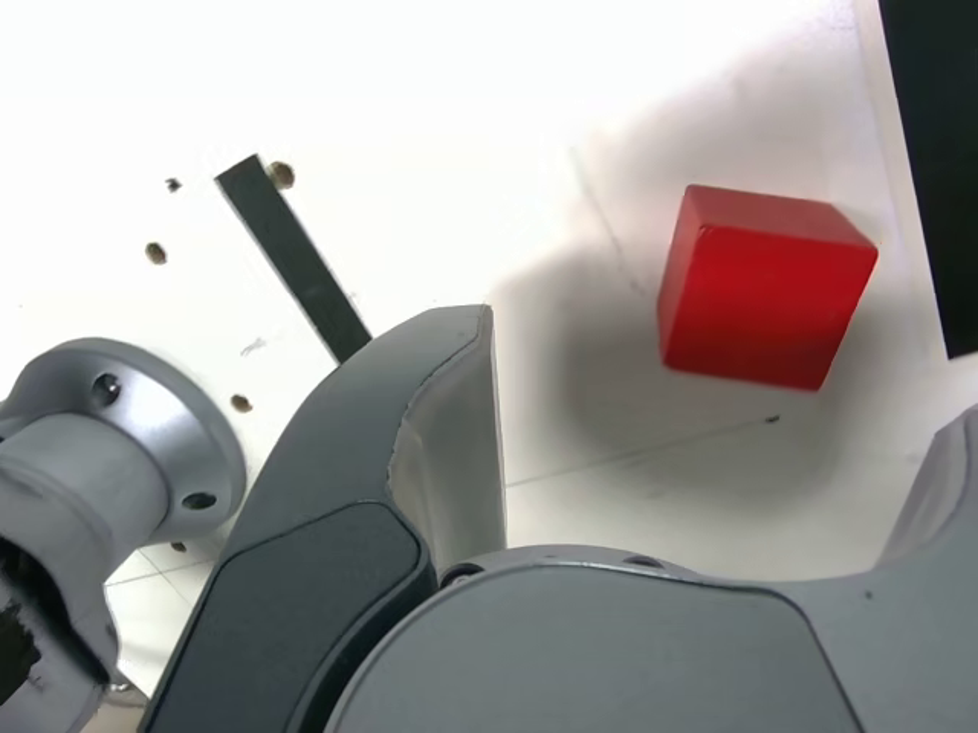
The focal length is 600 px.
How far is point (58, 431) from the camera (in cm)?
23.0
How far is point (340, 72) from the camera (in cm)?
17.4
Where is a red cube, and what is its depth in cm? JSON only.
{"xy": [766, 278], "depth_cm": 13.8}
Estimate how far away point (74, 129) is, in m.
0.201
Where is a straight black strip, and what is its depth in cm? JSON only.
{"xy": [246, 184], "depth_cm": 19.8}
